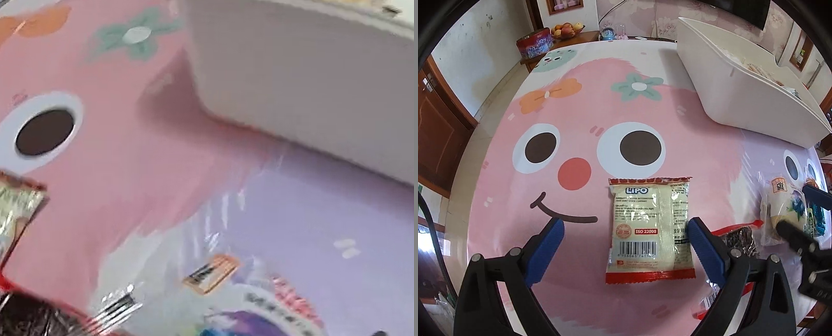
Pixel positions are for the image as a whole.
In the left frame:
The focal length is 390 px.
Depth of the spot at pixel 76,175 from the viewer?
It's roughly 202 millimeters from the lens.
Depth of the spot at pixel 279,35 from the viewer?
It's roughly 143 millimeters from the lens.
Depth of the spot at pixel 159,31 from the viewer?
It's roughly 281 millimeters from the lens.
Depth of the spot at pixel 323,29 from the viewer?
It's roughly 131 millimeters from the lens.
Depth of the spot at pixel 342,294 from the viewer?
It's roughly 147 millimeters from the lens.
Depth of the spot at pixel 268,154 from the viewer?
It's roughly 196 millimeters from the lens.
